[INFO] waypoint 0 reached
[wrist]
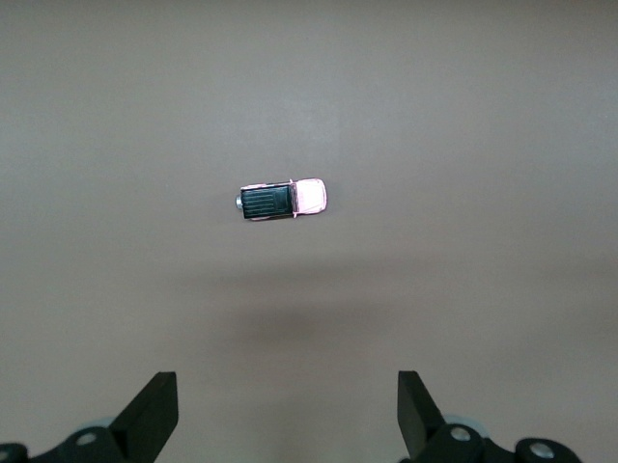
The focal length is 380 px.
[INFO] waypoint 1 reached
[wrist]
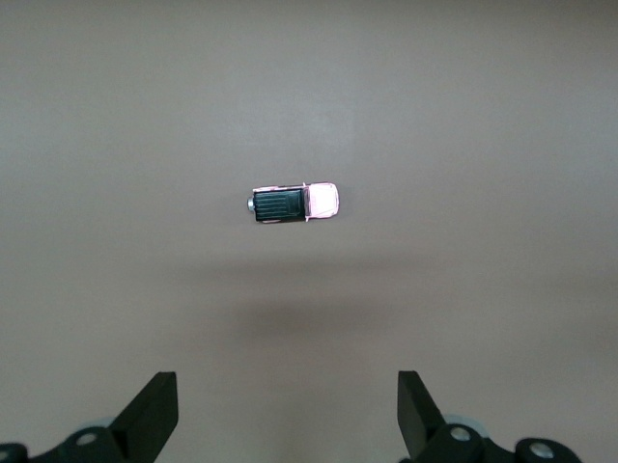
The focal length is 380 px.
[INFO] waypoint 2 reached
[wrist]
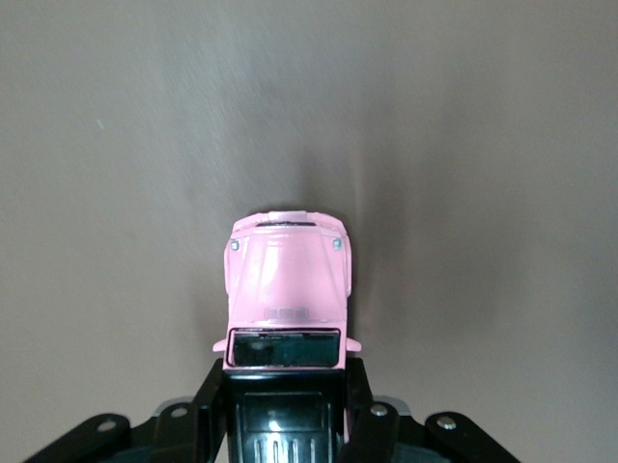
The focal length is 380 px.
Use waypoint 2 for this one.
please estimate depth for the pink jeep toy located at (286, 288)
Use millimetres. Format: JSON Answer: {"value_mm": 138}
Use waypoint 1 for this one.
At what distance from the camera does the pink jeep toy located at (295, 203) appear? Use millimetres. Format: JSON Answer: {"value_mm": 535}
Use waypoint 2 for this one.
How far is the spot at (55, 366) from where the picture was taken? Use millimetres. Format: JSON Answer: {"value_mm": 170}
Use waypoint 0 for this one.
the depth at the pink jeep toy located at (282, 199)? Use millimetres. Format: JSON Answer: {"value_mm": 539}
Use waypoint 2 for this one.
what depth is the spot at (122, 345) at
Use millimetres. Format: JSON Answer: {"value_mm": 169}
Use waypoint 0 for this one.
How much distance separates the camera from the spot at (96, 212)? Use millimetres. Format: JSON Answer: {"value_mm": 570}
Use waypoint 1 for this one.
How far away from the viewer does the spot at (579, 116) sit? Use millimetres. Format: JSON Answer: {"value_mm": 556}
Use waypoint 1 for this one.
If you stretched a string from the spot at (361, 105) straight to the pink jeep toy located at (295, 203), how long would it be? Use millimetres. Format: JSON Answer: {"value_mm": 175}
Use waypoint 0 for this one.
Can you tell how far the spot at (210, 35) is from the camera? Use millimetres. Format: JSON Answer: {"value_mm": 537}
